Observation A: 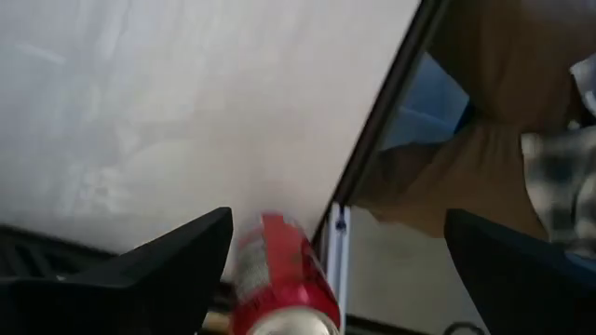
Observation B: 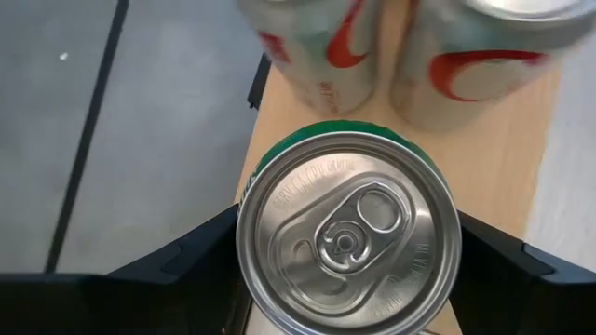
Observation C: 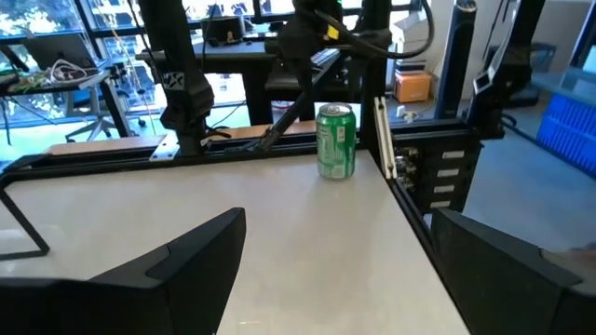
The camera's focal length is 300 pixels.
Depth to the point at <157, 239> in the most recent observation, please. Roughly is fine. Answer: That's 42 cm.
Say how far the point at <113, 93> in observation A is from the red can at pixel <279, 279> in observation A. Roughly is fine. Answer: That's roughly 18 cm.
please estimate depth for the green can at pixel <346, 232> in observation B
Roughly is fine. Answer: The green can at pixel <346, 232> in observation B sits about 8 cm away.
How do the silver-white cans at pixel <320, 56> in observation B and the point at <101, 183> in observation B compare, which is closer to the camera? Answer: The silver-white cans at pixel <320, 56> in observation B is nearer the lens.
